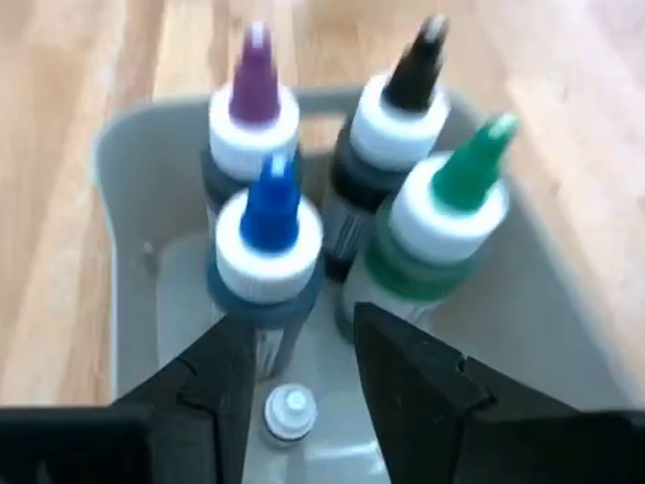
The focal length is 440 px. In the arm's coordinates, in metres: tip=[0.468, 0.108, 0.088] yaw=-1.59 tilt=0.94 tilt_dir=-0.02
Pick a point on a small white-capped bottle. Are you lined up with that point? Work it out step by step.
Small white-capped bottle: pixel (290, 412)
Going straight down, the gripper lands at: (293, 381)
Error right in the picture ~ -0.001 m
Error up in the picture ~ -0.010 m
Picture right, in the arm's axes = (cos(yaw), sin(yaw)) = (cos(-1.59), sin(-1.59)) = (-0.019, -1.000)
Picture up, in the arm's axes = (-sin(yaw), cos(yaw)) = (1.000, -0.019)
Move = error right * picture right + error up * picture up = -0.001 * (-0.019, -1.000) + (-0.010) * (1.000, -0.019) = (-0.010, 0.001) m
Target = tip + move = (0.468, 0.108) + (-0.010, 0.001) = (0.458, 0.109) m
Distance to move = sqrt((-0.010)**2 + 0.001**2) = 0.010 m
Lined up (within 0.02 m)? 0.010 < 0.02, so yes
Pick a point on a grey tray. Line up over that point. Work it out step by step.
Grey tray: pixel (122, 309)
Going straight down, the gripper lands at: (293, 381)
Error right in the picture ~ -0.058 m
Error up in the picture ~ 0.019 m
Picture right, in the arm's axes = (cos(yaw), sin(yaw)) = (cos(-1.59), sin(-1.59)) = (-0.019, -1.000)
Picture up, in the arm's axes = (-sin(yaw), cos(yaw)) = (1.000, -0.019)
Move = error right * picture right + error up * picture up = -0.058 * (-0.019, -1.000) + 0.019 * (1.000, -0.019) = (0.020, 0.058) m
Target = tip + move = (0.468, 0.108) + (0.020, 0.058) = (0.488, 0.166) m
Distance to move = sqrt(0.020**2 + 0.058**2) = 0.061 m
Lined up before the move (within 0.02 m)? 0.061 >= 0.02, so no
